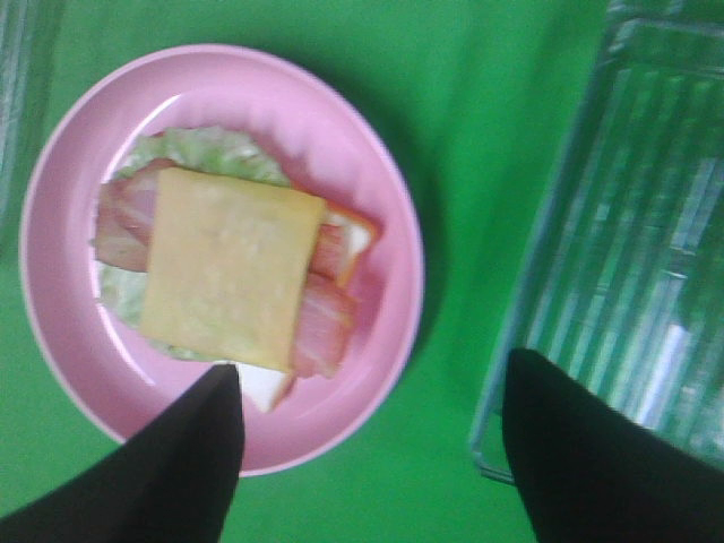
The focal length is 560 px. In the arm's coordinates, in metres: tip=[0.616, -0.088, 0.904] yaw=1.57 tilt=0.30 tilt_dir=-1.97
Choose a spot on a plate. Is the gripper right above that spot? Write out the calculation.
Plate: at (339, 136)
Where the gripper would land: (447, 234)
Error right in the image ≈ -0.053 m
Error up in the image ≈ 0.046 m
Image right, in the arm's axes = (cos(yaw), sin(yaw)) = (cos(1.57), sin(1.57)) = (0.001, 1.000)
Image up, in the arm's axes = (-sin(yaw), cos(yaw)) = (-1.000, 0.001)
Move = error right × image right + error up × image up = -0.053 × (0.001, 1.000) + 0.046 × (-1.000, 0.001) = (-0.046, -0.053) m
Target = tip + move = (0.616, -0.088) + (-0.046, -0.053) = (0.570, -0.141) m
Length of the move = √((-0.046)² + (-0.053)²) = 0.070 m
Lined up (within 0.02 m)? 0.070 ≥ 0.02, so no
